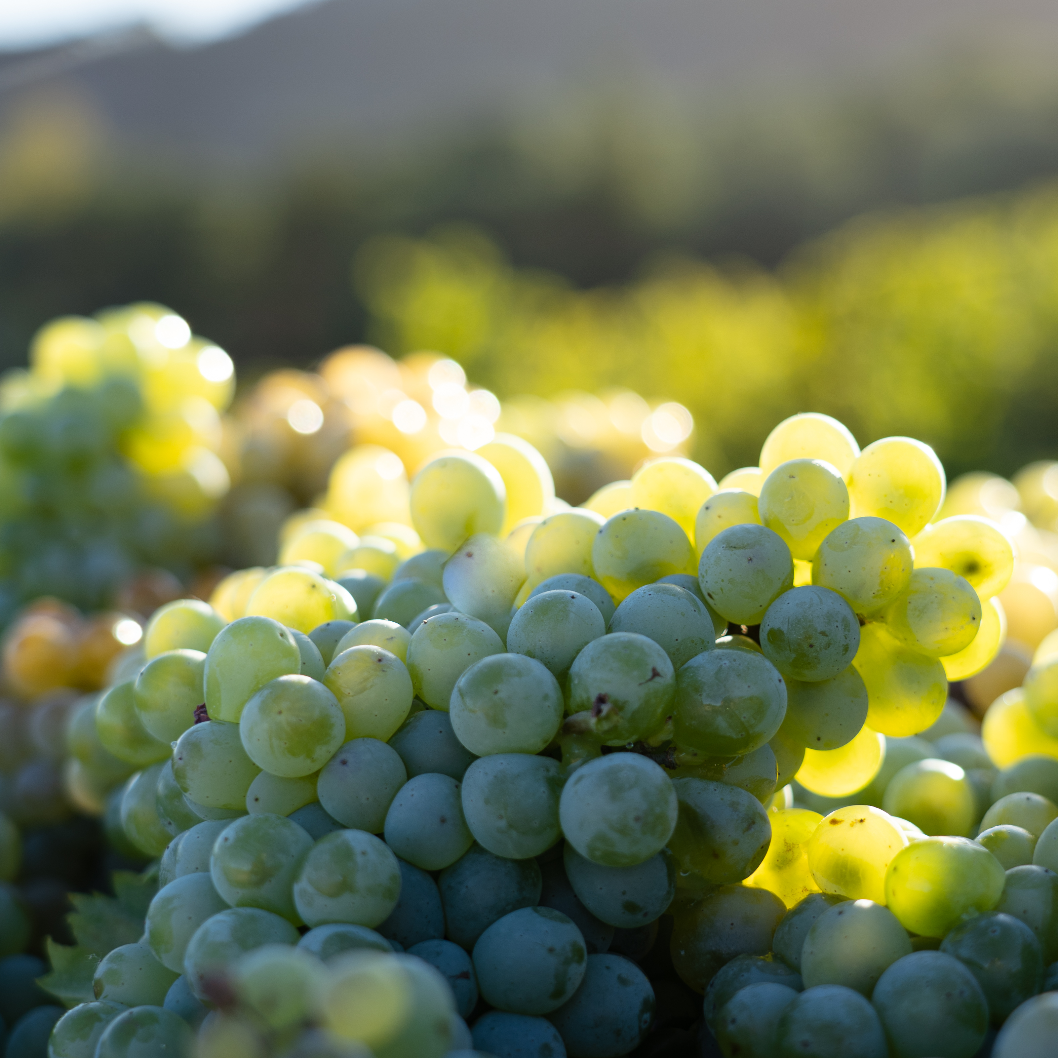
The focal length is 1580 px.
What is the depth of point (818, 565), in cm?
22.5
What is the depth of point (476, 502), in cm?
25.0
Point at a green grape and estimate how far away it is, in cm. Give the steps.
Position in the image: (941, 884)
Opposite edges: (884, 900), (1001, 868)
Size in pixels = sqrt((1001 - 884)^2 + (900 - 868)^2) = 121 px
Physical size: about 1.6 cm
Distance = focal length * physical size / size in pixels = 1580 * 1.6 / 121 = 20.9 cm
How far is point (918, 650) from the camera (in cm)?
23.1
